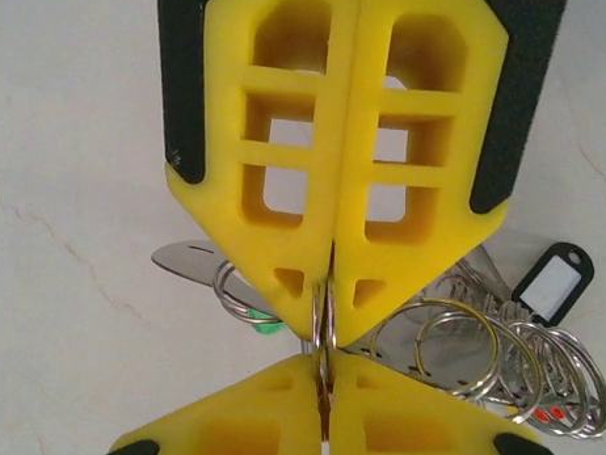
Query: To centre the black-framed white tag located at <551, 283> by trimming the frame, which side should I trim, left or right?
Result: left
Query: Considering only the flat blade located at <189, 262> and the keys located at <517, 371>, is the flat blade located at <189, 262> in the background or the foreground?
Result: the background
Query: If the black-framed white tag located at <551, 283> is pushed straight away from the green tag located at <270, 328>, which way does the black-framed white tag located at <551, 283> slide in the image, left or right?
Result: right
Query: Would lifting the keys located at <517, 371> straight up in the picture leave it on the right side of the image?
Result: yes
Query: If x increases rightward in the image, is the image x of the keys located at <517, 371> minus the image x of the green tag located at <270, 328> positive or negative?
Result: positive
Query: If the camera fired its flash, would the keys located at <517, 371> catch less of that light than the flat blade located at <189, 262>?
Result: no
